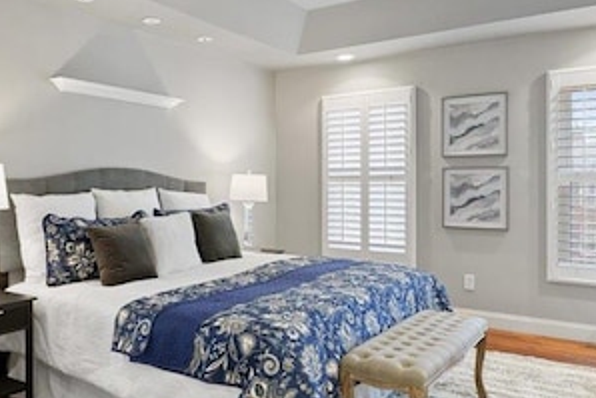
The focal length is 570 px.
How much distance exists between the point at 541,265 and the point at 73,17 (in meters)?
4.39

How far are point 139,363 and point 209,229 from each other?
1.66 meters

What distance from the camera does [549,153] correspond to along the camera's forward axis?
5.16m

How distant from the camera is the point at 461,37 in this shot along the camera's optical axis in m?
5.22

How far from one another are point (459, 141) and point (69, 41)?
356 centimetres

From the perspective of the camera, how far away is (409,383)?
2554 mm

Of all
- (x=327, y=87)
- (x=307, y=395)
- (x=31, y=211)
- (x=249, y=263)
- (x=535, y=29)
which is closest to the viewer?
(x=307, y=395)

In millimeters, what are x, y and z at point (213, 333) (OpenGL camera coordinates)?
(-402, -613, -2577)

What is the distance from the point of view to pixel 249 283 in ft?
11.1

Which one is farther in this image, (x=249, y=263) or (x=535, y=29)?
(x=535, y=29)

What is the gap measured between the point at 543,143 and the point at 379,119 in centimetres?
148

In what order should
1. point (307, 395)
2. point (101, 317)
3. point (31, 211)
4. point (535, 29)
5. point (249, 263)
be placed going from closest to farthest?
point (307, 395) → point (101, 317) → point (31, 211) → point (249, 263) → point (535, 29)

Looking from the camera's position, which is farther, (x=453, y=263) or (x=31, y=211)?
(x=453, y=263)

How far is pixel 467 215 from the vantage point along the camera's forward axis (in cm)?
550

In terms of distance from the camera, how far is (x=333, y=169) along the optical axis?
6.13 metres

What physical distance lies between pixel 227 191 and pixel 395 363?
3465 mm

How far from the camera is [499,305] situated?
5425 millimetres

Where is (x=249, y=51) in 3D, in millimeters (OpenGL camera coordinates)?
(-501, 1440, -5445)

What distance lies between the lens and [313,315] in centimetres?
273

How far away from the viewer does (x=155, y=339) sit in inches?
106

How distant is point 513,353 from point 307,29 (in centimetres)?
335

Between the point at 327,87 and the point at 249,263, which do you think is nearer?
the point at 249,263

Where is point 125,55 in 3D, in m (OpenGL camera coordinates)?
(-1.45, 1.20, -4.53)
